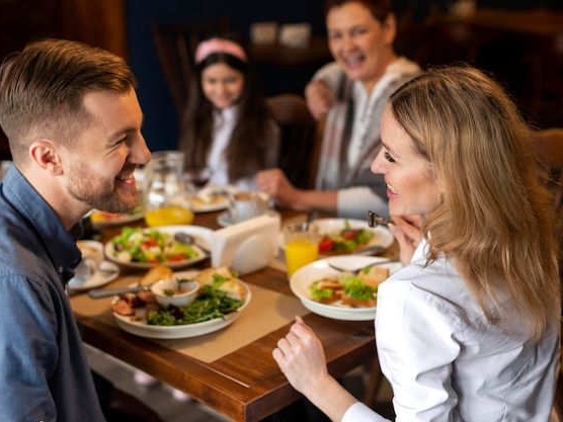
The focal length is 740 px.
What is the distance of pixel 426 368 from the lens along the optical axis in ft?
3.85

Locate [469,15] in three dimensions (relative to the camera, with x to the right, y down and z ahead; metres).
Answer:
(1.80, -1.88, 7.12)

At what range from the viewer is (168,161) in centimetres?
228

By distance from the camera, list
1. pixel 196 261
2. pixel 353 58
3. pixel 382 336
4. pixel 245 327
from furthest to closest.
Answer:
pixel 353 58 → pixel 196 261 → pixel 245 327 → pixel 382 336

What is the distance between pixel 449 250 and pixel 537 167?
25cm

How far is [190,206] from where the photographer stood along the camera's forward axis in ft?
7.49

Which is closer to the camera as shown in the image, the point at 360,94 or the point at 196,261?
the point at 196,261

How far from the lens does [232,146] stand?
294 cm

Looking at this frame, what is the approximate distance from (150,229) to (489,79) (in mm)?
1081

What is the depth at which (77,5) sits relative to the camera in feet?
14.7

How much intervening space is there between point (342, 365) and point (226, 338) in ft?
0.79

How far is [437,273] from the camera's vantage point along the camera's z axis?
1.24 m

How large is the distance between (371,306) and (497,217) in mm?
430

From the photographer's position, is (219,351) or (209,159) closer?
(219,351)

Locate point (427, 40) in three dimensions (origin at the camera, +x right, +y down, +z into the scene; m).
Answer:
(1.11, -1.29, 5.61)

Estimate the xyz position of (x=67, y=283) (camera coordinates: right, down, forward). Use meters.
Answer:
(-0.45, 0.15, 1.56)

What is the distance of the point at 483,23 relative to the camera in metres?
6.55

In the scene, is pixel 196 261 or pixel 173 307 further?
pixel 196 261

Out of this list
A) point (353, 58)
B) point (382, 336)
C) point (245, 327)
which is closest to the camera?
point (382, 336)

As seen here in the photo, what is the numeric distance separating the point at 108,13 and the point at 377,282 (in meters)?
3.35

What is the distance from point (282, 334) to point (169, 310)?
0.24 m

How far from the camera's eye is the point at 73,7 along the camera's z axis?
14.7 feet

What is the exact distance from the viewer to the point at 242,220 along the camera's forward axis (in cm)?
212
